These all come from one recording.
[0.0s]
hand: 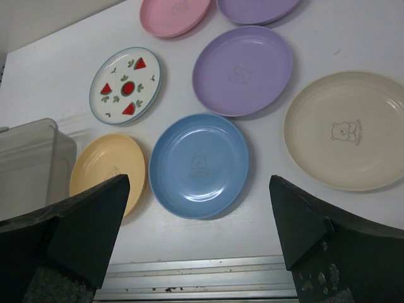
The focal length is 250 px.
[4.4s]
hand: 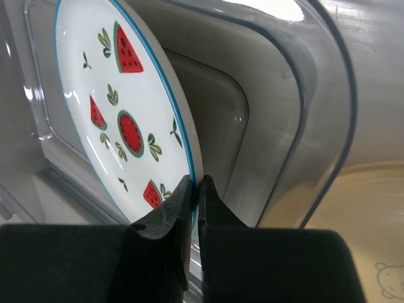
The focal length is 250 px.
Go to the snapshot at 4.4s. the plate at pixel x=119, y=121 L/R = left
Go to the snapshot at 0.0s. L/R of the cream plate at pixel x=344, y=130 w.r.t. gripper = right
